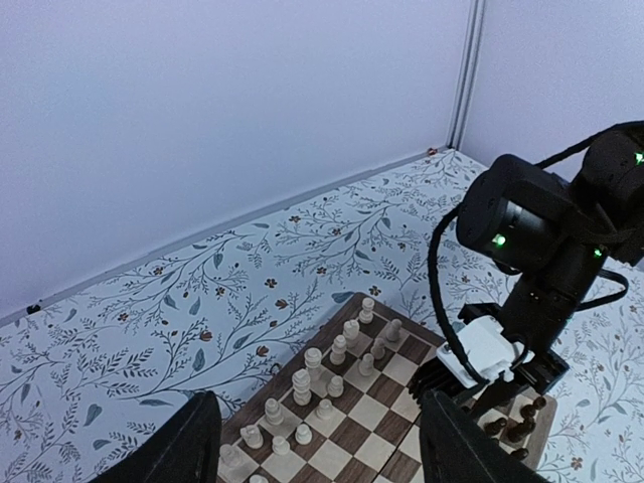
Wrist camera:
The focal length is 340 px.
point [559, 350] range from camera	37 centimeters
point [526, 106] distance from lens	66 centimeters
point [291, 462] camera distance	26 centimeters
